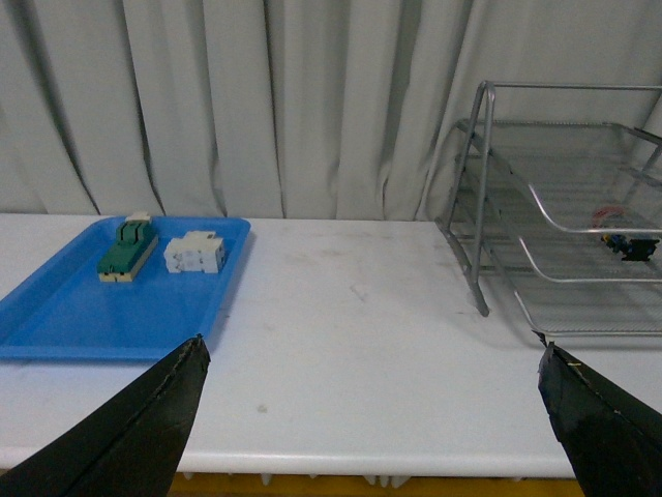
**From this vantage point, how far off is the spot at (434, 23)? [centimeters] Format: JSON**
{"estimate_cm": 56.7}

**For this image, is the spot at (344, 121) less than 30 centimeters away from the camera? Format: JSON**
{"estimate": false}

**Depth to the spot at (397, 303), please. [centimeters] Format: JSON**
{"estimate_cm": 55.0}

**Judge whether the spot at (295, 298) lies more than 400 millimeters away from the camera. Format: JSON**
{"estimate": true}

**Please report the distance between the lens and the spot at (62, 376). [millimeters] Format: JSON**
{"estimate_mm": 433}

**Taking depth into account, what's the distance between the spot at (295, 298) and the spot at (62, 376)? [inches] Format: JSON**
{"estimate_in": 10.9}

